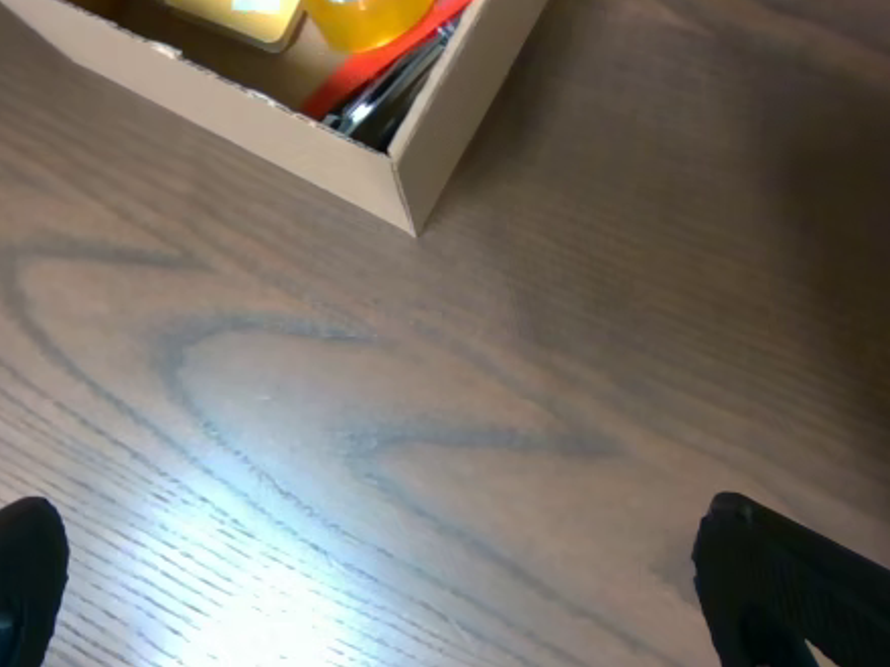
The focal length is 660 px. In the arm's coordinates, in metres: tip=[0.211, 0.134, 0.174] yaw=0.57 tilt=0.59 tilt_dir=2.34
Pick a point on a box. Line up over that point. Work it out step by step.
Box: at (230, 86)
Spot straight below the gripper: (430, 456)
Error right in the picture ≈ -0.056 m
Error up in the picture ≈ 0.117 m
Picture right, in the arm's axes = (cos(yaw), sin(yaw)) = (cos(0.57), sin(0.57)) = (0.842, 0.540)
Picture up, in the arm's axes = (-sin(yaw), cos(yaw)) = (-0.540, 0.842)
Move = error right * picture right + error up * picture up = -0.056 * (0.842, 0.540) + 0.117 * (-0.540, 0.842) = (-0.110, 0.068) m
Goal = tip + move = (0.211, 0.134) + (-0.110, 0.068) = (0.101, 0.202) m
Length of the move = sqrt((-0.110)^2 + 0.068^2) = 0.129 m
Lined up before the move (within 0.02 m)? 0.129 >= 0.02, so no
